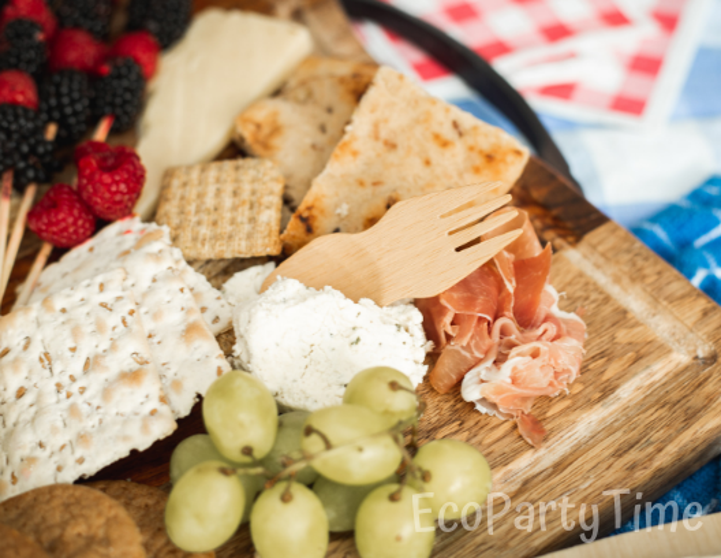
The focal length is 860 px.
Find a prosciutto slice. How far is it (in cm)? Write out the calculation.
Position in the image: (507, 333)
Endpoints: (504, 209), (529, 442)
Apparent span = √((529 − 504)² + (442 − 209)²) = 234 px
True span ≈ 7.2 cm
Distance = focal length × true span ÷ apparent span = 860 × 7.2 ÷ 234 = 26.5 cm
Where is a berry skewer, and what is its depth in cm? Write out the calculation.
Position in the image: (85, 203)
Endpoints: (17, 305), (127, 148)
Apparent span = √((127 − 17)² + (305 − 148)²) = 192 px
True span ≈ 6.4 cm
Distance = focal length × true span ÷ apparent span = 860 × 6.4 ÷ 192 = 28.7 cm
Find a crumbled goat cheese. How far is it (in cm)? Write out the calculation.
Position in the image: (320, 338)
Endpoints: (235, 327), (429, 349)
Apparent span = √((429 − 235)² + (349 − 327)²) = 195 px
True span ≈ 5.7 cm
Distance = focal length × true span ÷ apparent span = 860 × 5.7 ÷ 195 = 25.1 cm
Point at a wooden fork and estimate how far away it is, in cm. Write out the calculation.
Position in the image: (406, 248)
Endpoints: (264, 289), (515, 215)
Apparent span = √((515 − 264)² + (289 − 215)²) = 262 px
True span ≈ 8.0 cm
Distance = focal length × true span ÷ apparent span = 860 × 8.0 ÷ 262 = 26.3 cm
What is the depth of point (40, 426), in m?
0.242
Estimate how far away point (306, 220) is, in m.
0.292
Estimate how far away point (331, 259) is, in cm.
27.1
